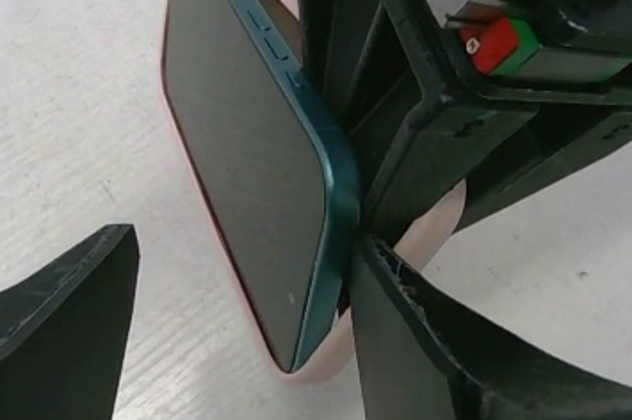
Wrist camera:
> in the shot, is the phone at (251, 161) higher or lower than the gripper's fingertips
higher
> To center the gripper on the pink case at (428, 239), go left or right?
right
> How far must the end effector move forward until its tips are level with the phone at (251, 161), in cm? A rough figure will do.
about 3 centimeters
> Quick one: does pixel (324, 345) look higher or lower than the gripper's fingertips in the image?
lower
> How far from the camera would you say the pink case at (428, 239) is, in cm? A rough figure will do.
about 15 centimeters
